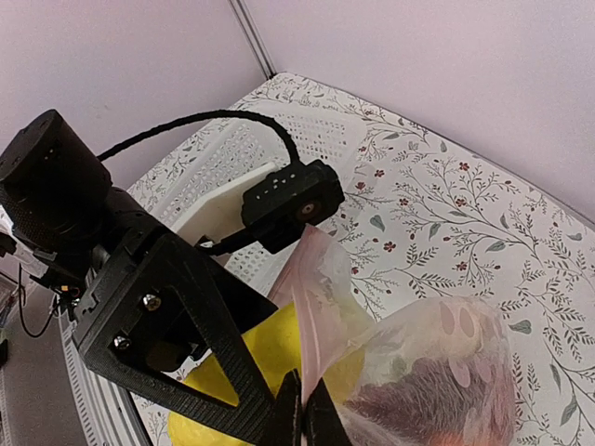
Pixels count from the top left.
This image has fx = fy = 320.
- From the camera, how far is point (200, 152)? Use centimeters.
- 74.2 centimeters
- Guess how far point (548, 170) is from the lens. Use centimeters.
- 37.9 centimeters
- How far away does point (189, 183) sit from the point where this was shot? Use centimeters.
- 68.2 centimeters
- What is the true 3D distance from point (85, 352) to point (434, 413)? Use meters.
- 0.321 meters
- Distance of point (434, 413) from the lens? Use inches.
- 10.6 inches
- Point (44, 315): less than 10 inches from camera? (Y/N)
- N
